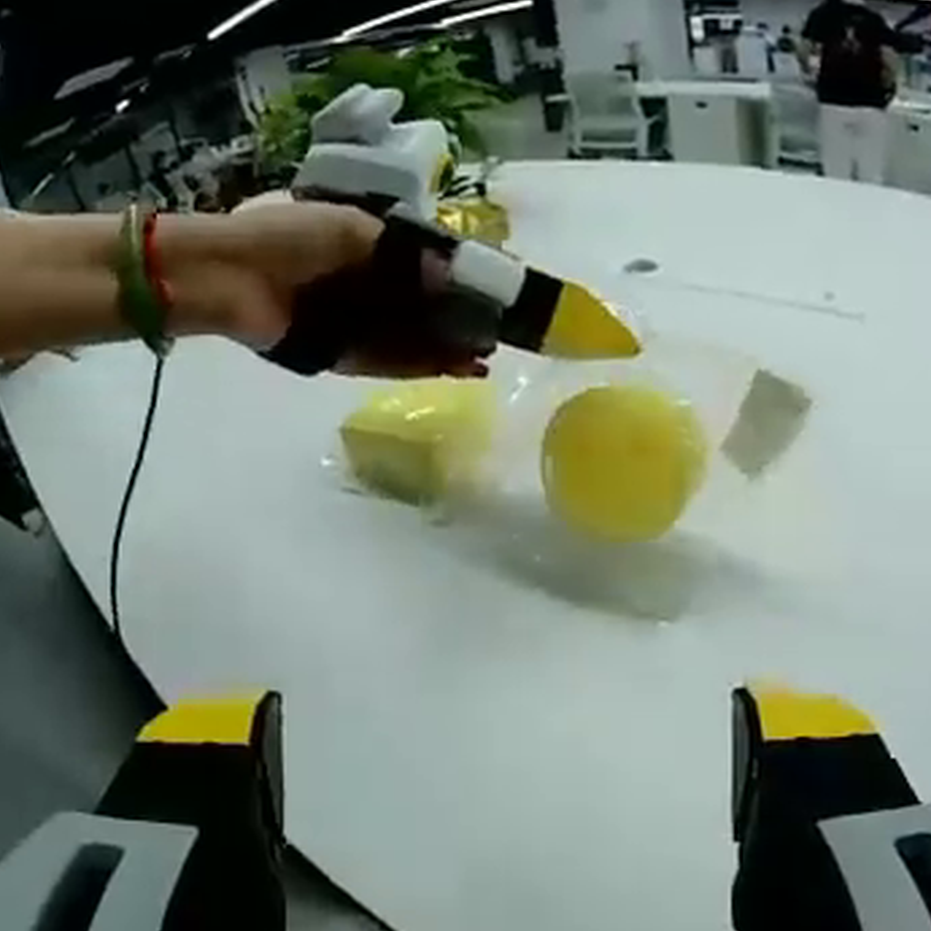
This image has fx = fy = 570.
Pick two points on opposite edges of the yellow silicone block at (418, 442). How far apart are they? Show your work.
True size ≈ 10.0 cm
Opposite edges: (344, 442), (489, 442)
Size in the image = 489 − 344 = 145 px
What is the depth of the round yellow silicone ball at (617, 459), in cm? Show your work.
True size ≈ 7.9 cm
Opposite edges: (547, 436), (698, 486)
Size in the image = √((698 − 547)² + (486 − 436)²) = 159 px
Depth = focal length × true size / size in the image = 570 × 7.9 / 159 = 28.3 cm
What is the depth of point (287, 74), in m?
4.406
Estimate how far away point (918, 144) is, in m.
1.998
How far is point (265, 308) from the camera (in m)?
0.231
